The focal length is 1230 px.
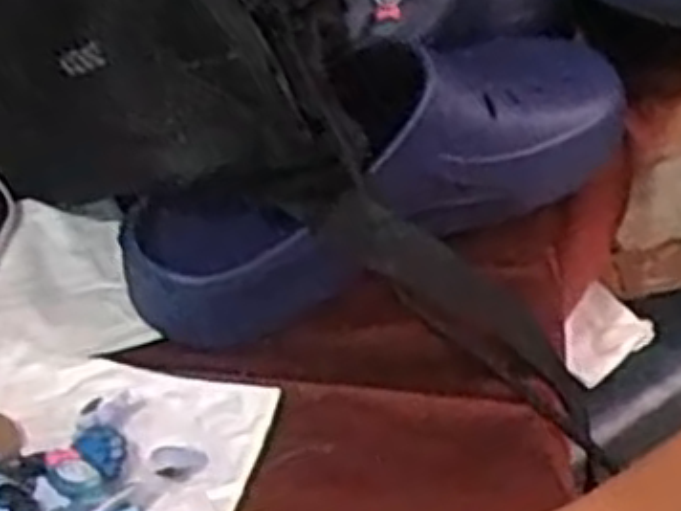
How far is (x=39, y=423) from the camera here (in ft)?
1.66

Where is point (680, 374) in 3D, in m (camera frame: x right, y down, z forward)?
(0.215, 0.075, 0.761)

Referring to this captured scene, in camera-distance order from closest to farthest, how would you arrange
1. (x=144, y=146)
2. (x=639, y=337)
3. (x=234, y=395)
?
1. (x=234, y=395)
2. (x=144, y=146)
3. (x=639, y=337)

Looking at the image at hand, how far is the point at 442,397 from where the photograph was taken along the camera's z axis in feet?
1.67

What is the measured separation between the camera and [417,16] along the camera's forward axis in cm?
64.2

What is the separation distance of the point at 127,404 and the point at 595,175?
26.8 centimetres

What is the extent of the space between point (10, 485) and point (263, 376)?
11.4cm

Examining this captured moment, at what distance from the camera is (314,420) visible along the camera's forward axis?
1.620 feet

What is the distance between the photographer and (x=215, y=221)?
0.55 m

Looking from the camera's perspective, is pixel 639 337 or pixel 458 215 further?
pixel 639 337

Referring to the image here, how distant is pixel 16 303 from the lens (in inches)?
21.81

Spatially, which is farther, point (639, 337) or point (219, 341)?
point (639, 337)

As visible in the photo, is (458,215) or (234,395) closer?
(234,395)

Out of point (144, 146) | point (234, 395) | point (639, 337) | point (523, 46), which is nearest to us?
point (234, 395)

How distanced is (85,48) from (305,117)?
0.336 ft

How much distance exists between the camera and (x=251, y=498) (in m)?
0.47

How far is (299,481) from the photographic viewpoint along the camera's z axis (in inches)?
18.96

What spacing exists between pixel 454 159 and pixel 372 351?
0.09 metres

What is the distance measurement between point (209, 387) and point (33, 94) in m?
0.16

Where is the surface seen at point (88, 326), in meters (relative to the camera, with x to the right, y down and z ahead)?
(-0.109, 0.031, 0.544)

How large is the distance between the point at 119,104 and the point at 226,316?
109 mm

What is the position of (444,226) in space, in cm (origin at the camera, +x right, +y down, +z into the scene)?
(4.9, -1.3, 57.5)

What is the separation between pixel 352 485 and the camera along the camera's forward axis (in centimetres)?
48.4
